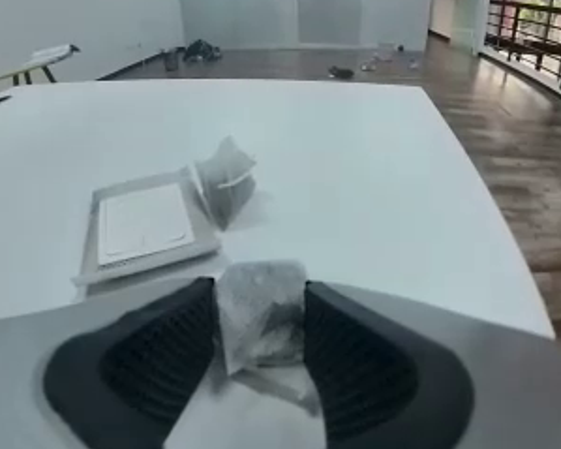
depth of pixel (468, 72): 2.78 m
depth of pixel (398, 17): 3.34 m
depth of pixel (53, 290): 0.13 m
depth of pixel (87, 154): 0.23 m
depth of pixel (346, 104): 0.29 m
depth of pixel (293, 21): 3.61 m
